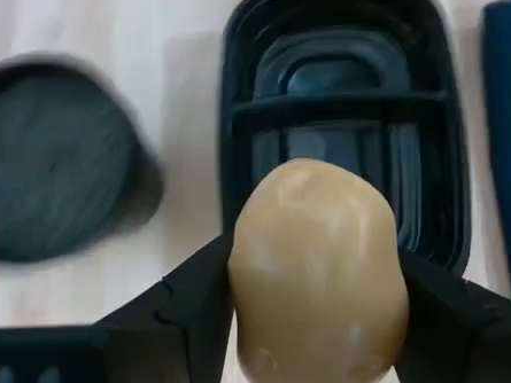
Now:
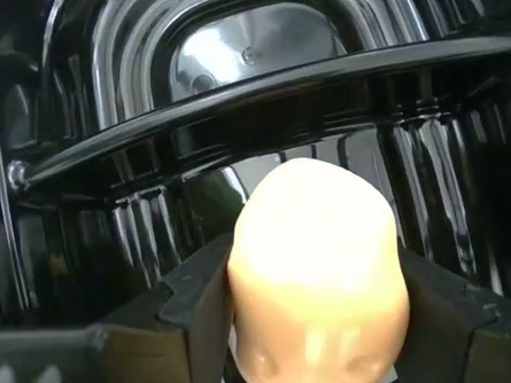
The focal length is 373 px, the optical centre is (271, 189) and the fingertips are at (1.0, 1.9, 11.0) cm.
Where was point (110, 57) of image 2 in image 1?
[266, 67]
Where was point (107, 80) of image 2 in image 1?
[262, 76]
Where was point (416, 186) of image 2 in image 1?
[394, 154]
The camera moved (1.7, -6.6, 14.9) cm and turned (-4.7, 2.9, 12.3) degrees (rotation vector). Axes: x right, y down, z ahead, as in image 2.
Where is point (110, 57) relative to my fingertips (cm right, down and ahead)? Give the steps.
In image 1: (266, 67)
Lens distortion: small
Without the rotation = (266, 67) rotated by (4.7, -2.9, -12.3) degrees = (217, 38)
Shift in x = 217 - 110 = 107 px
Pixels from centre = 217 - 271 = -54 px
Depth = (focal length * move right - pixels from centre * move ahead) / shift = (373 * 1.7 - (-54) * 14.9) / 107 = (634.1 - (-804.6)) / 107 = 1438.7 / 107 = 13.4 cm
Right of the camera = (x - centre x) * depth / focal length = (110 - 271) * 13.4 / 373 = -5.8 cm
Down from the camera = (y - centre y) * depth / focal length = (57 - 189) * 13.4 / 373 = -4.7 cm
Offset = (right, down, depth) - fingertips = (-5.8, -4.7, 13.4) - (1.0, 1.9, 11.0) = (-6.8, -6.6, 2.4) cm
Would closing now pinch that exact spot? no
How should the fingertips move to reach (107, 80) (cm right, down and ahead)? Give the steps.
In image 1: (262, 76)
Lens distortion: small
Without the rotation = (262, 76) rotated by (4.7, -2.9, -12.3) degrees = (215, 48)
Shift in x = 215 - 107 = 108 px
Pixels from centre = 215 - 271 = -56 px
Depth = (focal length * move right - pixels from centre * move ahead) / shift = (373 * 1.7 - (-56) * 14.9) / 108 = (634.1 - (-834.4)) / 108 = 1468.5 / 108 = 13.6 cm
Right of the camera = (x - centre x) * depth / focal length = (107 - 271) * 13.6 / 373 = -6.0 cm
Down from the camera = (y - centre y) * depth / focal length = (80 - 189) * 13.6 / 373 = -4.0 cm
Offset = (right, down, depth) - fingertips = (-6.0, -4.0, 13.6) - (1.0, 1.9, 11.0) = (-7.0, -5.9, 2.6) cm
Would closing now pinch that exact spot? no
